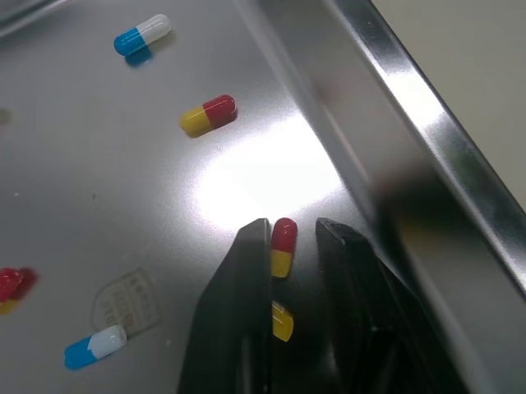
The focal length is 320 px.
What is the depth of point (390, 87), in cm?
8.8
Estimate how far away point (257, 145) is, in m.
0.115
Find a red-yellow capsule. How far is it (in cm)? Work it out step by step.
Position in the image: (218, 111)
Endpoints: (183, 128), (235, 104)
Apparent size = √((235 − 183)² + (128 − 104)²) = 57 px
Actual size ≈ 2.0 cm
Distance from the camera = focal length × actual size ÷ apparent size = 320 × 2.0 ÷ 57 = 11.2 cm
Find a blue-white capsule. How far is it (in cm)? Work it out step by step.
Position in the image: (156, 28)
Endpoints: (115, 50), (169, 20)
Apparent size = √((169 − 115)² + (50 − 20)²) = 62 px
Actual size ≈ 2.4 cm
Distance from the camera = focal length × actual size ÷ apparent size = 320 × 2.4 ÷ 62 = 12.4 cm
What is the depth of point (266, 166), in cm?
11.3
